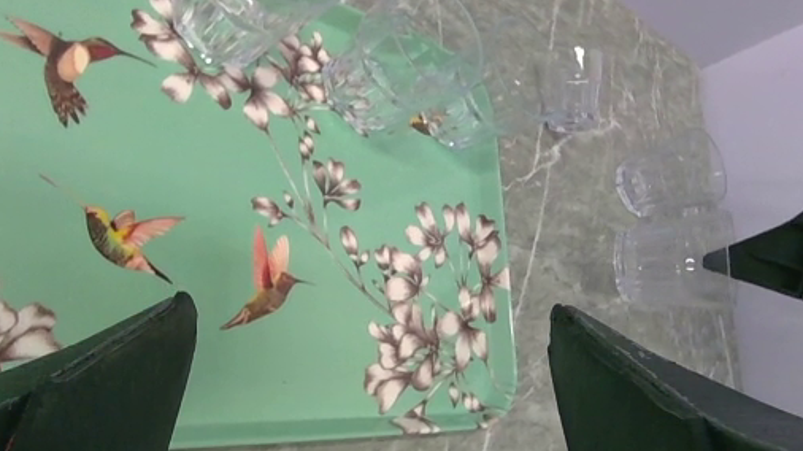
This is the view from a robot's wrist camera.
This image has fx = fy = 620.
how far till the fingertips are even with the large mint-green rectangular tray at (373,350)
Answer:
13.1 cm.
